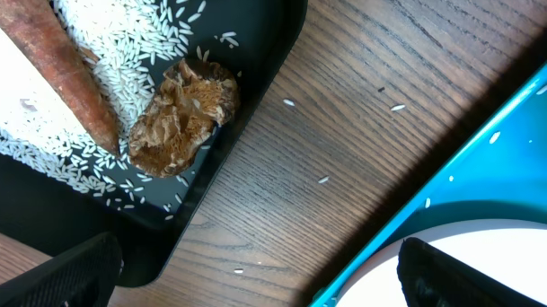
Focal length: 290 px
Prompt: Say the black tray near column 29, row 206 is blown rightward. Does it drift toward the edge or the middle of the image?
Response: the middle

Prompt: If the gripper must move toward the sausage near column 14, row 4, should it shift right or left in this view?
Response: left

